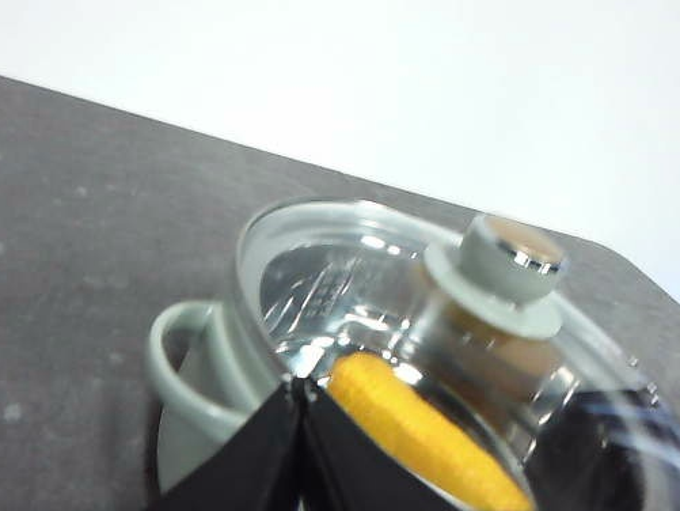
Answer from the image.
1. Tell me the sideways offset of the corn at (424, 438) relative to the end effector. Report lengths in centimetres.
right 6.5
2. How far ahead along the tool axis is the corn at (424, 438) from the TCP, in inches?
6.1
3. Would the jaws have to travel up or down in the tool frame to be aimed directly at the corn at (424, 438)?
down
